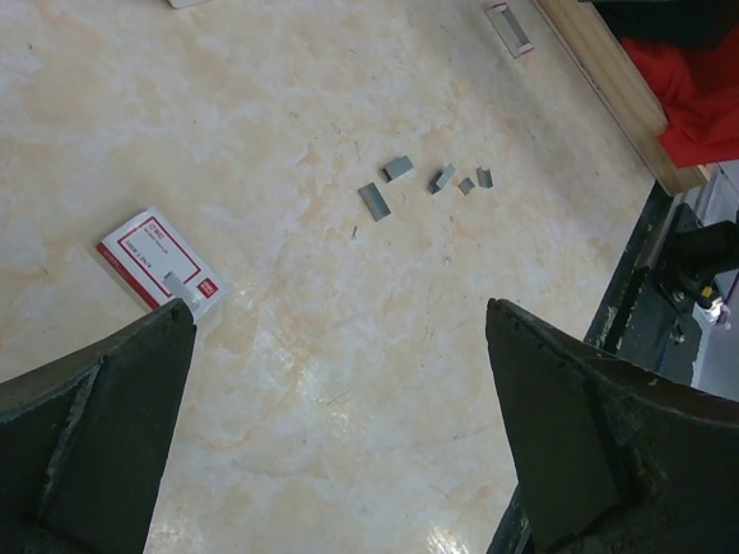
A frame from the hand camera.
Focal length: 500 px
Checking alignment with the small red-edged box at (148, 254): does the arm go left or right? left
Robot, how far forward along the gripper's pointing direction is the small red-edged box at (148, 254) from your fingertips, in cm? 9.7 cm
